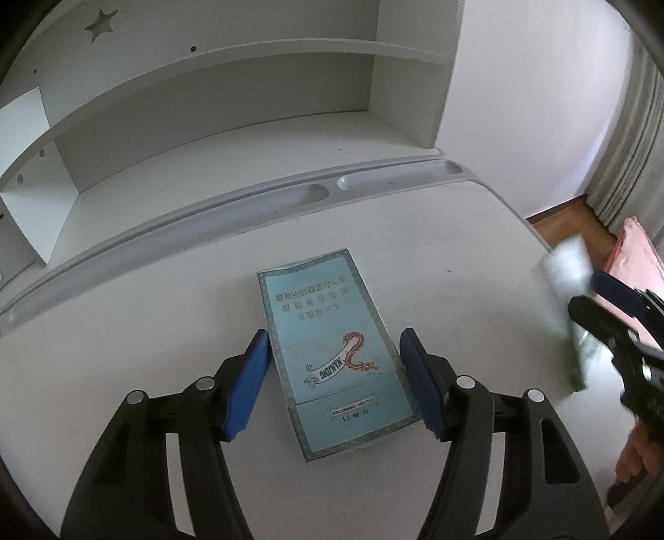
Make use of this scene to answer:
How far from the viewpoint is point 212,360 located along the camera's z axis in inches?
4.76

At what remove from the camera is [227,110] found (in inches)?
10.32

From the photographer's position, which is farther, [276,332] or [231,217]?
[231,217]

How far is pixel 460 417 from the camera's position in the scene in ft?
0.21

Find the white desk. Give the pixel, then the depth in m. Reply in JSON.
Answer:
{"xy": [457, 249], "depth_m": 0.177}

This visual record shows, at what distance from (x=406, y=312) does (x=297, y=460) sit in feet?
0.33

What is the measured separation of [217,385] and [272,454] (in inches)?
2.16

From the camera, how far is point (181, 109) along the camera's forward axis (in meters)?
0.23

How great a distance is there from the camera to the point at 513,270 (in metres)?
0.17

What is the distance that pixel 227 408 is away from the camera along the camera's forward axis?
0.225 feet

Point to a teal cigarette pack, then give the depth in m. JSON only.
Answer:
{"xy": [332, 353], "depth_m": 0.115}

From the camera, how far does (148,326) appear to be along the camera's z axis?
12.7cm

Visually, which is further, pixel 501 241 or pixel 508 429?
pixel 501 241

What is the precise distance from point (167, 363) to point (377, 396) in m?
0.12

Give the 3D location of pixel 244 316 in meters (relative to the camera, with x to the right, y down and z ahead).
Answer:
(-0.050, 0.026, 0.138)

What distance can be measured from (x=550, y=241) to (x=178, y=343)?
71.03 inches

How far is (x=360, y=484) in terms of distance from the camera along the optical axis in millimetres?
90

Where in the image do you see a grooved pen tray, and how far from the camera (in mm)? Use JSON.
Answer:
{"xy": [249, 200], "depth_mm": 199}

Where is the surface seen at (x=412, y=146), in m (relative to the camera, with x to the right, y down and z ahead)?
(0.098, -0.152, 0.274)
